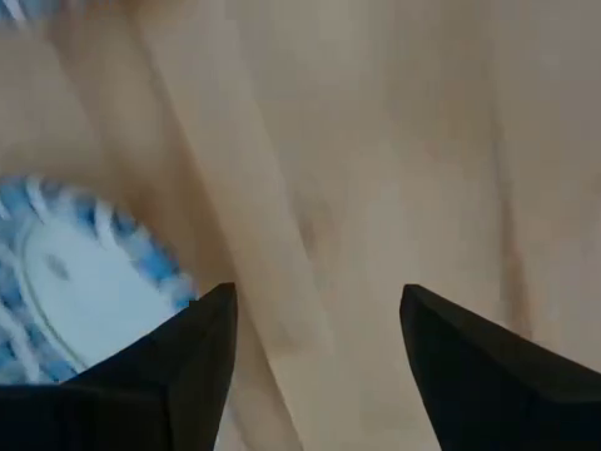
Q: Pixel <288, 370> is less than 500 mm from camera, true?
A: yes
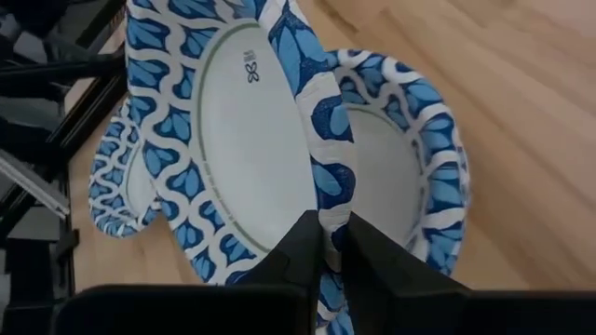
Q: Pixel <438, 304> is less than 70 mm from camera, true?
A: yes
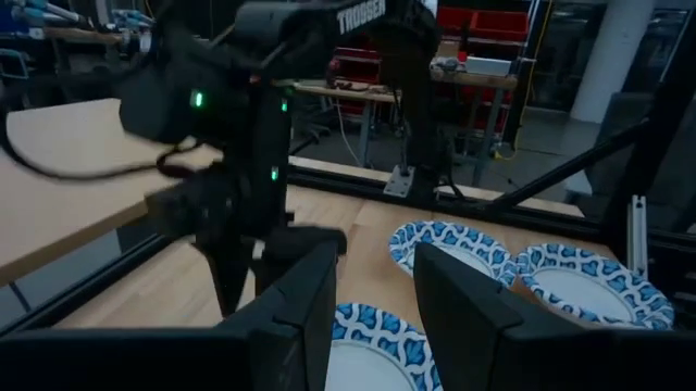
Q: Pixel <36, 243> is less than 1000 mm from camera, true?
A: yes
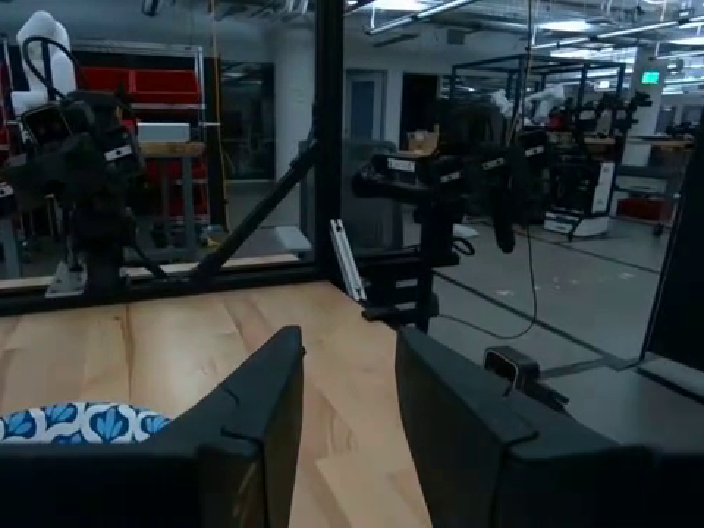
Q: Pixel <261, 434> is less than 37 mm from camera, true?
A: no
